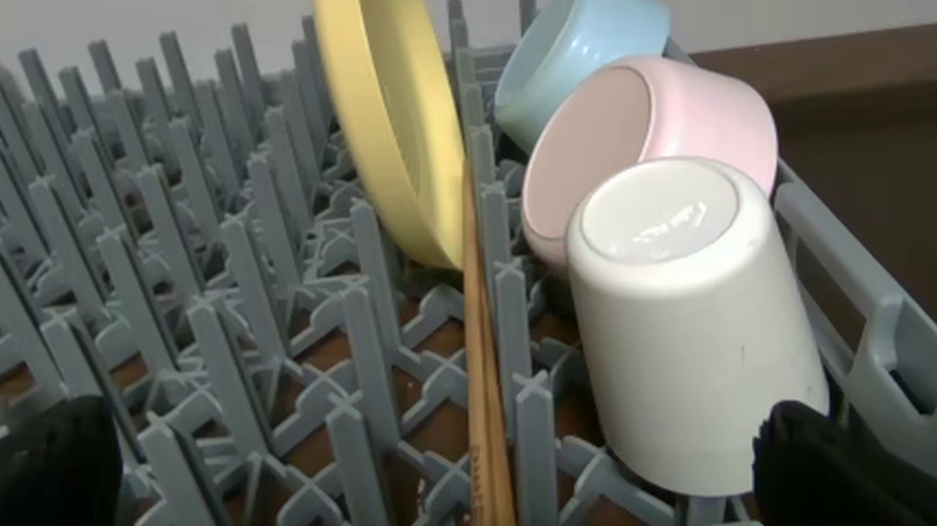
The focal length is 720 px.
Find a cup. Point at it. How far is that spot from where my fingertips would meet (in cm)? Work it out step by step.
Where the fingertips would meet: at (431, 437), depth ≈ 9.5 cm
Cup: at (689, 311), depth ≈ 18.4 cm
Ahead = object depth - fingertip depth = 18.4 - 9.5 = 8.9 cm
Right of the fingertips ≈ 6.6 cm
Down from the fingertips ≈ -0.1 cm
Straight-line distance = √(ahead² + right² + down²) = √(8.9² + 6.6² + (-0.1)²) = 11.1 cm
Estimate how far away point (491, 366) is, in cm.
27.4
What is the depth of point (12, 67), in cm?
58.8
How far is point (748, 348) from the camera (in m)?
0.191
